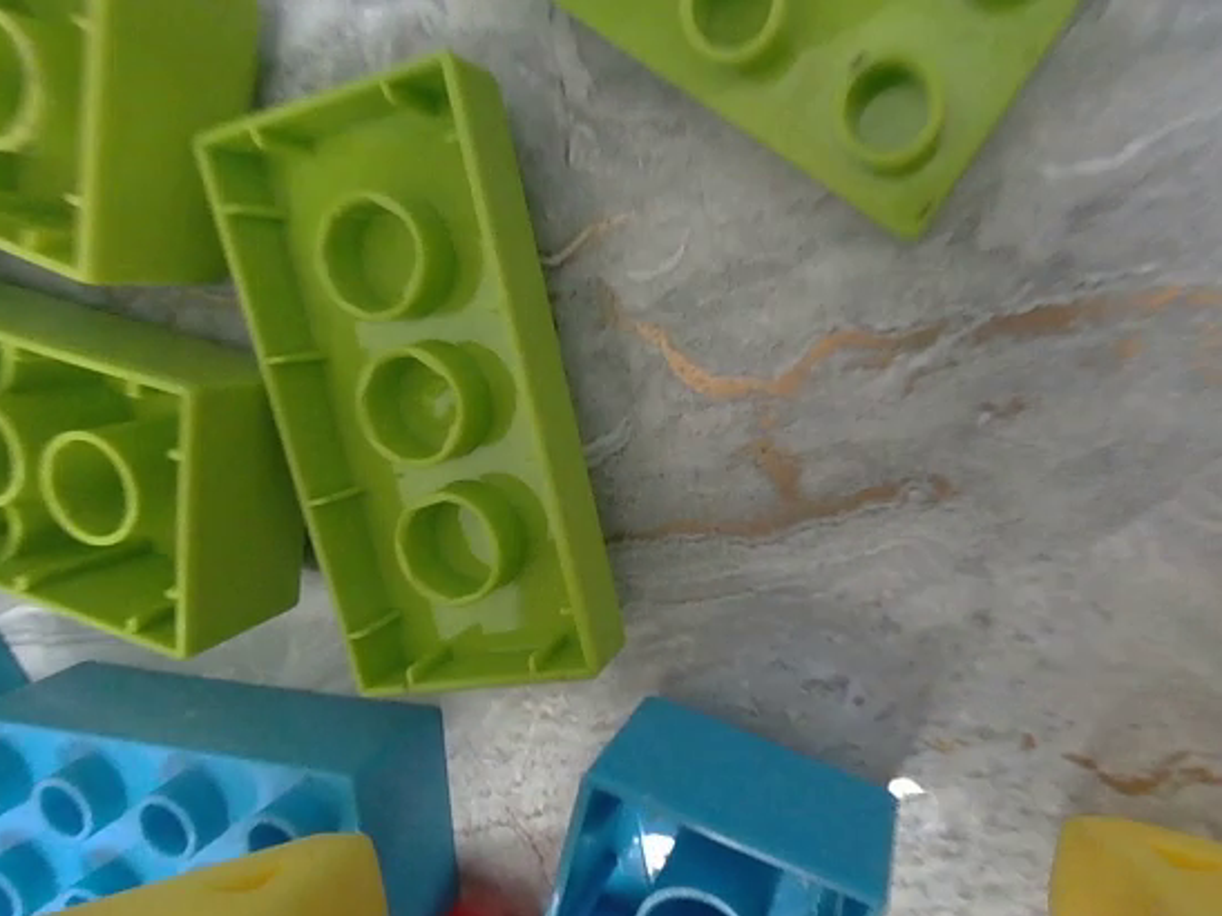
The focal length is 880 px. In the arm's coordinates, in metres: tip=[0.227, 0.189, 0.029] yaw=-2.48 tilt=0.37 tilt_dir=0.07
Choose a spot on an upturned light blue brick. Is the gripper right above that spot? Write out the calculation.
Upturned light blue brick: pixel (715, 897)
Where the gripper would land: (716, 867)
Gap right in the image ≈ 0.001 m
Gap up in the image ≈ 0.000 m
Image right, in the arm's axes = (cos(yaw), sin(yaw)) = (cos(-2.48), sin(-2.48)) = (-0.789, -0.614)
Image up, in the arm's axes = (-sin(yaw), cos(yaw)) = (0.614, -0.789)
Move = gap right × image right + gap up × image up = 0.001 × (-0.789, -0.614) + 0.000 × (0.614, -0.789) = (-0.001, -0.001) m
Goal = tip + move = (0.227, 0.189) + (-0.001, -0.001) = (0.226, 0.188) m
Length of the move = √((-0.001)² + (-0.001)²) = 0.001 m
Lined up (within 0.02 m)? 0.001 < 0.02, so yes
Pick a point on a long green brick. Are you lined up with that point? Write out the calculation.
Long green brick: pixel (416, 380)
Where the gripper would land: (716, 867)
Gap right in the image ≈ -0.036 m
Gap up in the image ≈ 0.051 m
Image right, in the arm's axes = (cos(yaw), sin(yaw)) = (cos(-2.48), sin(-2.48)) = (-0.789, -0.614)
Image up, in the arm's axes = (-sin(yaw), cos(yaw)) = (0.614, -0.789)
Move = gap right × image right + gap up × image up = -0.036 × (-0.789, -0.614) + 0.051 × (0.614, -0.789) = (0.060, -0.018) m
Goal = tip + move = (0.227, 0.189) + (0.060, -0.018) = (0.287, 0.171) m
Length of the move = √(0.060² + (-0.018)²) = 0.063 m
Lined up (within 0.02 m)? 0.063 ≥ 0.02, so no
